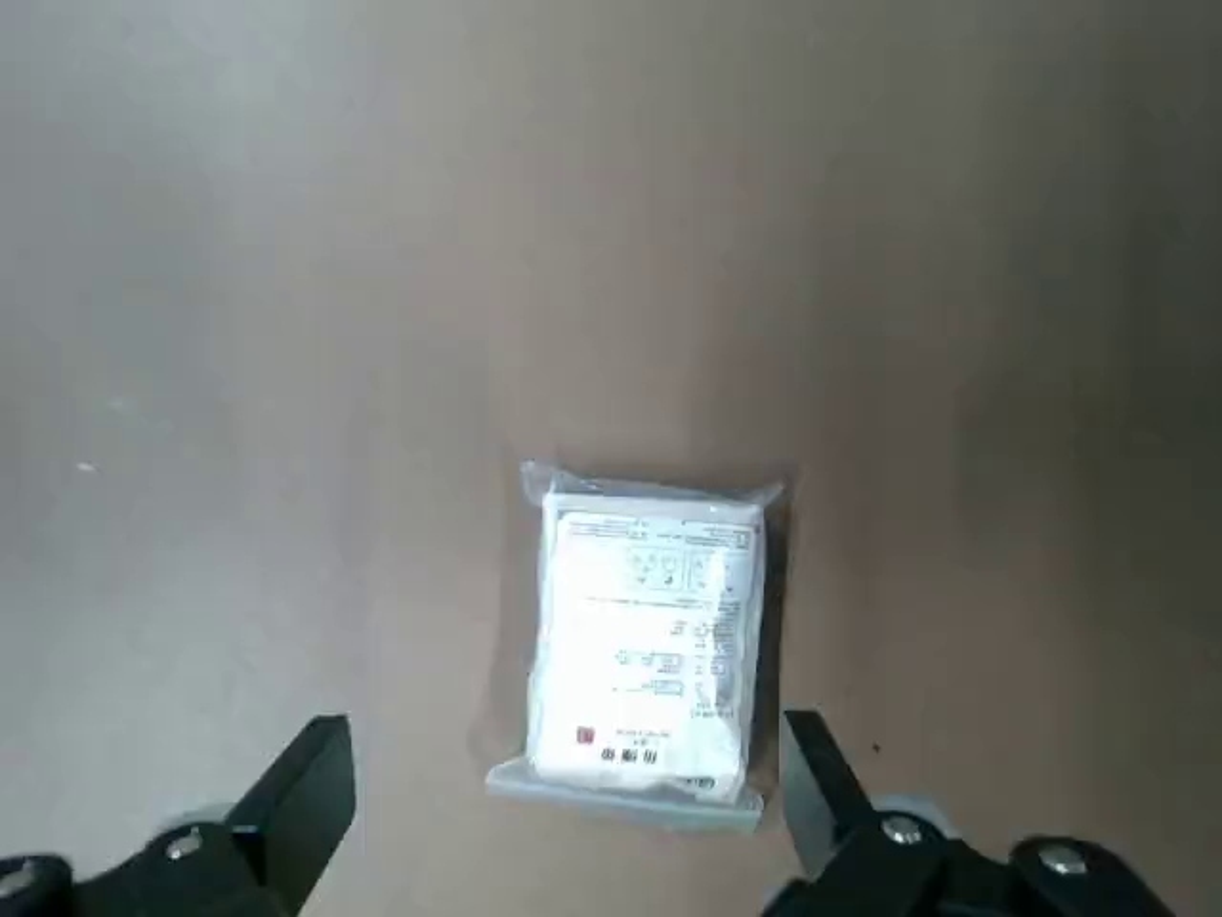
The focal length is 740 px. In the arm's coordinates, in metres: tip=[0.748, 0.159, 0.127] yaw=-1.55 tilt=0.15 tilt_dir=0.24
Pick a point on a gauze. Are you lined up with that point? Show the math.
Gauze: at (648, 640)
Where the gripper would land: (600, 628)
Error right in the picture ≈ 0.016 m
Error up in the picture ≈ -0.003 m
Picture right, in the arm's axes = (cos(yaw), sin(yaw)) = (cos(-1.55), sin(-1.55)) = (0.021, -1.000)
Picture up, in the arm's axes = (-sin(yaw), cos(yaw)) = (1.000, 0.021)
Move = error right × picture right + error up × picture up = 0.016 × (0.021, -1.000) + (-0.003) × (1.000, 0.021) = (-0.003, -0.016) m
New position = tip + move = (0.748, 0.159) + (-0.003, -0.016) = (0.745, 0.143) m
Distance to move = √((-0.003)² + (-0.016)²) = 0.016 m
Lined up (within 0.02 m)? 0.016 < 0.02, so yes
